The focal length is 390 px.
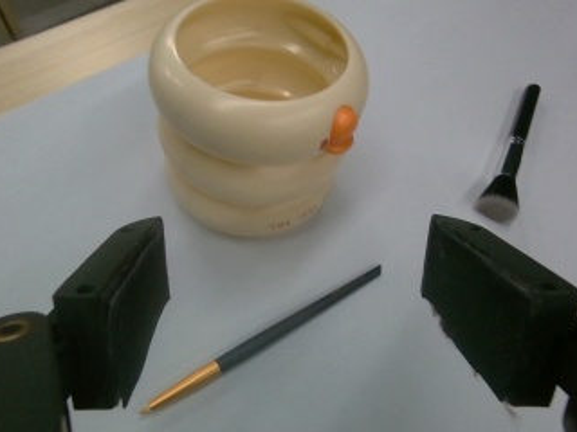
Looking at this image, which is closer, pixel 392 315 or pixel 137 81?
pixel 392 315

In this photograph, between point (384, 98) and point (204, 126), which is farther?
point (384, 98)

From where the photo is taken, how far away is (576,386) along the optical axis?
0.071 meters

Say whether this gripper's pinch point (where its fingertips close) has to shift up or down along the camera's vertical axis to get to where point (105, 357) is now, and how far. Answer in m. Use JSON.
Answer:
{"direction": "down", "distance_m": 0.018}

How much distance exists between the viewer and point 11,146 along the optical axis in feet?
0.783

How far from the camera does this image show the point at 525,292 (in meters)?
0.072

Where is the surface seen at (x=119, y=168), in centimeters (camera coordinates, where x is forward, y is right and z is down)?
(24.2, -10.8, -3.1)

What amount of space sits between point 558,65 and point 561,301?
389 mm

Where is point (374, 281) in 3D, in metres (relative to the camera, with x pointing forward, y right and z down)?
(0.230, 0.049, 0.038)

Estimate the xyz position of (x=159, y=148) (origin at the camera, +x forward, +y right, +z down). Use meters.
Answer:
(0.255, -0.086, -0.045)

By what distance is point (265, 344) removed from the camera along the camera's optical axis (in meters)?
0.200

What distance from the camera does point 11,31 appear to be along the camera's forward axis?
3.865 feet

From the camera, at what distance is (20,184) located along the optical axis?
226mm

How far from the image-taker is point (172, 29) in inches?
6.62

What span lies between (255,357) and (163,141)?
0.389 ft

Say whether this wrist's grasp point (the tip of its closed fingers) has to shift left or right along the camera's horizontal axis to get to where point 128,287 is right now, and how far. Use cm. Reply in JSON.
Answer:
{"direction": "left", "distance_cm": 3.2}

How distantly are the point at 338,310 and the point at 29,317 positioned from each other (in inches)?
6.78

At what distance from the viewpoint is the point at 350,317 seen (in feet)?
0.709

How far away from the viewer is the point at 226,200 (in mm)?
196

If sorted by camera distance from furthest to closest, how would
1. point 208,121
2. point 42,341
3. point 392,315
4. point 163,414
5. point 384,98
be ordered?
point 384,98 > point 392,315 > point 163,414 > point 208,121 > point 42,341

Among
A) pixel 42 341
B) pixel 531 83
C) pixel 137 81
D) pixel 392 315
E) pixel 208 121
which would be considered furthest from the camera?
pixel 531 83

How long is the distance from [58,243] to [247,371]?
0.127m

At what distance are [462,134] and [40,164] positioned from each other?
0.298 m

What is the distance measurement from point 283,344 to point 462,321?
5.05 inches

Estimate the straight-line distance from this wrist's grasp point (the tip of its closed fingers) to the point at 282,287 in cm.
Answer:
11.0

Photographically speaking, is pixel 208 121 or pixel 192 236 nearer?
pixel 208 121

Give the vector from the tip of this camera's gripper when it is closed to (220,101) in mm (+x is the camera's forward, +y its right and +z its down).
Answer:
(37, -27, -52)
